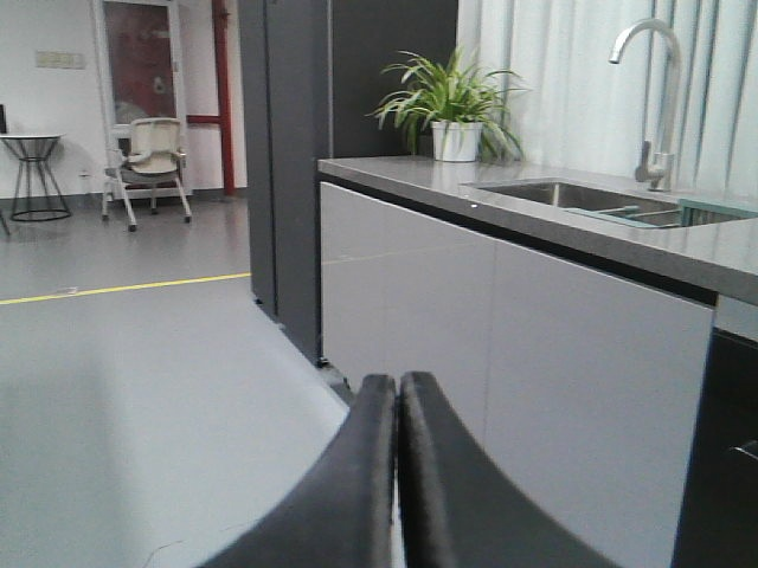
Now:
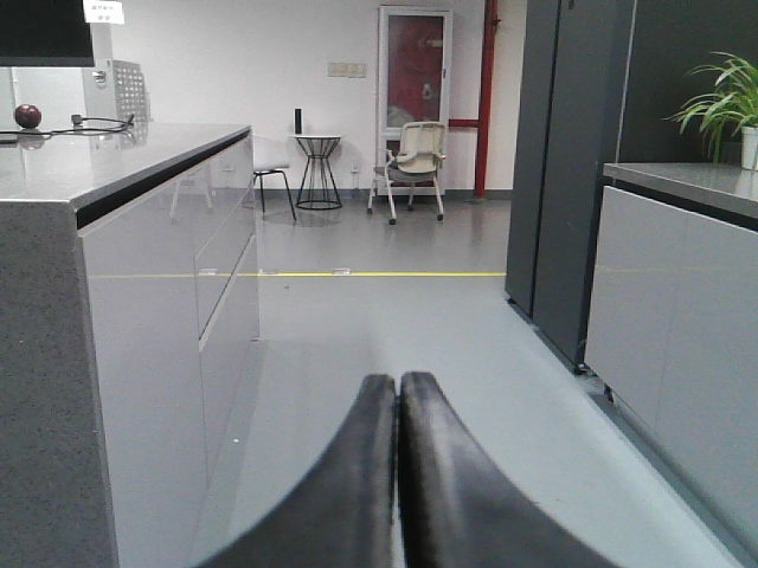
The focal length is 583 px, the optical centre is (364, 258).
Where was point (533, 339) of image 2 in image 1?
[280, 338]
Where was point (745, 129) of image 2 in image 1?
[433, 124]
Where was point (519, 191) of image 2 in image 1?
[253, 189]
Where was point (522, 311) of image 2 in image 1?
[269, 311]
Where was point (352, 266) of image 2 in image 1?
[81, 284]
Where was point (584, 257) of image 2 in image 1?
[313, 252]
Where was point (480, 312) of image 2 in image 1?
[226, 318]
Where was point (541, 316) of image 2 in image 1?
[286, 313]
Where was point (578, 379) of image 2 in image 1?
[321, 372]
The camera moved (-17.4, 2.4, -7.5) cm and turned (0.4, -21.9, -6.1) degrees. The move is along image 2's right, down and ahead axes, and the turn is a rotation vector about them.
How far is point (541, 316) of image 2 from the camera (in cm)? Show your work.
Match in image 1: (286, 313)
Lens distortion: small
Without the rotation = (286, 313) rotated by (-0.4, 21.9, 6.1) degrees = (506, 322)
Disparity in x = 506 - 541 = -35 px
Pixels from centre = 506 - 364 = 142 px
Depth = (focal length * move right - pixels from centre * move ahead) / disparity = (583 * (-17.4) - 142 * (-7.5)) / (-35) = (-10144.2 - (-1065)) / (-35) = -9079.2 / (-35) = 259.4 cm
